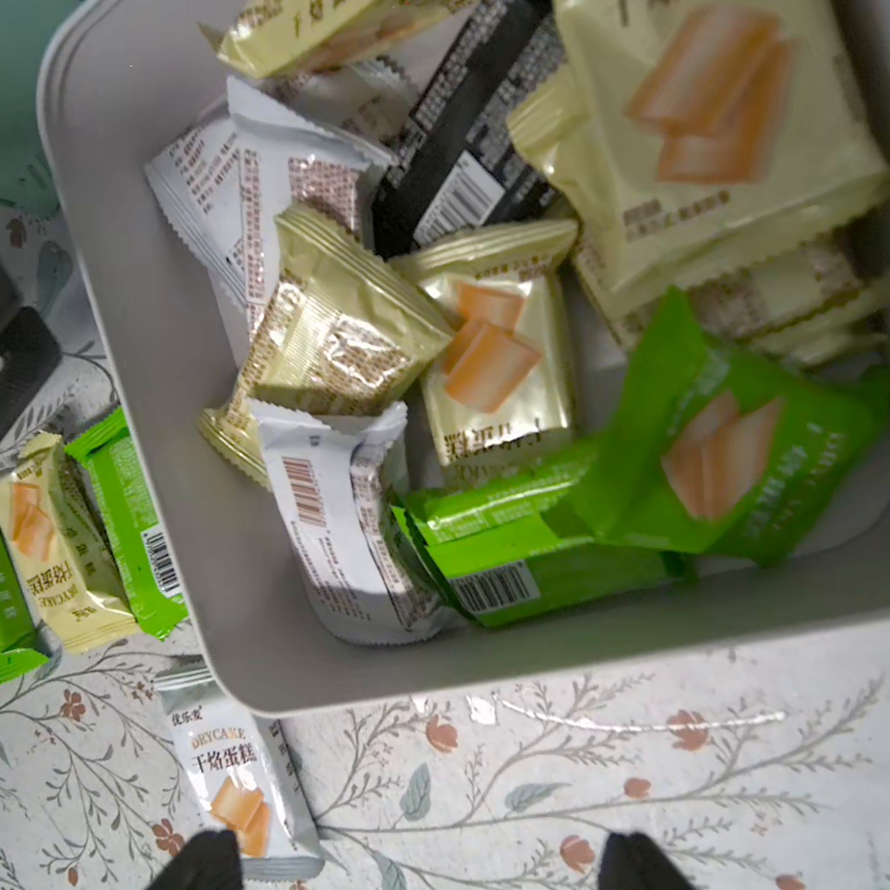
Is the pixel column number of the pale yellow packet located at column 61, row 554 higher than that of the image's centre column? No.
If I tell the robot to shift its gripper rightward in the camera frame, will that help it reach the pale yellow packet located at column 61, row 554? No.
